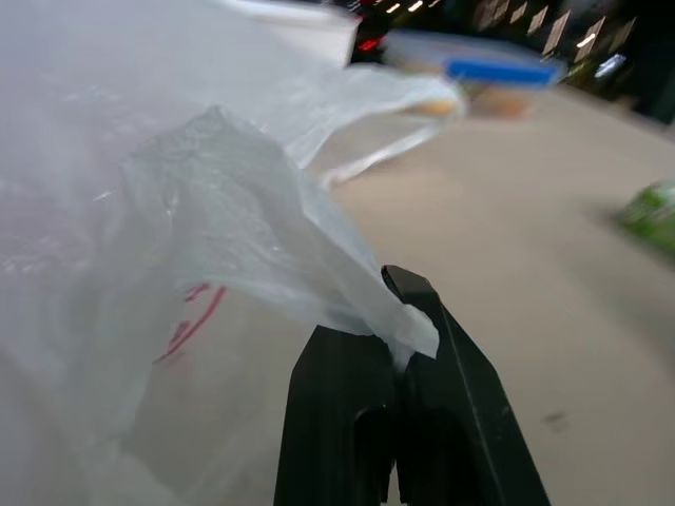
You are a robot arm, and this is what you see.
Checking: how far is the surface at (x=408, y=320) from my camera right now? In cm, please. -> About 6.5cm from the camera.
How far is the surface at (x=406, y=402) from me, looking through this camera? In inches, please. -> About 2.4in from the camera.
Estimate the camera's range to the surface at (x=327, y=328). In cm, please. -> It's 7.0cm away.
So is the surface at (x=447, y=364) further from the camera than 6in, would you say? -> No.
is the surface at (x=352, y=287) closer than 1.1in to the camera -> No.
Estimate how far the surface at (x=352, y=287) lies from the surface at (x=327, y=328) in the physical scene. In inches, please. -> ~0.3in
